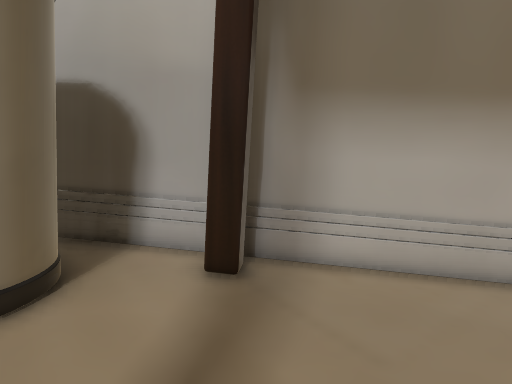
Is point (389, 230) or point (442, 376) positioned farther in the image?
point (389, 230)

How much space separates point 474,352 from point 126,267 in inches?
16.49

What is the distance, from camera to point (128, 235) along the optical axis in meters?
0.556

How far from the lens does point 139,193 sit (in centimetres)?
55.8

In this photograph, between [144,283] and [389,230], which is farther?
[389,230]

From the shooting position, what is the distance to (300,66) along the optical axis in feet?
1.637

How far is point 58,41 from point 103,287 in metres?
0.430

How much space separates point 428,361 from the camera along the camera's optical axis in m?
0.283

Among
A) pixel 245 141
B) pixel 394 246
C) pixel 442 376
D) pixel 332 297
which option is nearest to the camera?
pixel 442 376

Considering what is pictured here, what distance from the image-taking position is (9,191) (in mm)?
307

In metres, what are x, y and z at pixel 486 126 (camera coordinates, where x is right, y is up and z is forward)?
(0.340, 0.097, 0.474)

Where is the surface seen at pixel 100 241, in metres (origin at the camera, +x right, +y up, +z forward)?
(-0.273, -0.087, 0.566)

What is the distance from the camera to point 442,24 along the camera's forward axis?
1.531ft

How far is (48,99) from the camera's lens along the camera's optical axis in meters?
0.353

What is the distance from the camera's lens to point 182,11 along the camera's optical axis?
513mm

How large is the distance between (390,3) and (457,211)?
0.327m

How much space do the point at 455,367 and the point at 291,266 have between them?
25.5 centimetres

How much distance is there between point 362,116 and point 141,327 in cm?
41.3

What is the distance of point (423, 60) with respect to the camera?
1.560 ft

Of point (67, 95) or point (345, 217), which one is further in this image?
point (67, 95)

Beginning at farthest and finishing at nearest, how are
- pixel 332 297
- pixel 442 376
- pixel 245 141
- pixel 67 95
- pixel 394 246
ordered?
pixel 67 95
pixel 394 246
pixel 245 141
pixel 332 297
pixel 442 376

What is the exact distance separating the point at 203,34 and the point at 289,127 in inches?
7.95

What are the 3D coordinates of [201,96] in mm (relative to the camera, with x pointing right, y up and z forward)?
(-89, 156, 525)
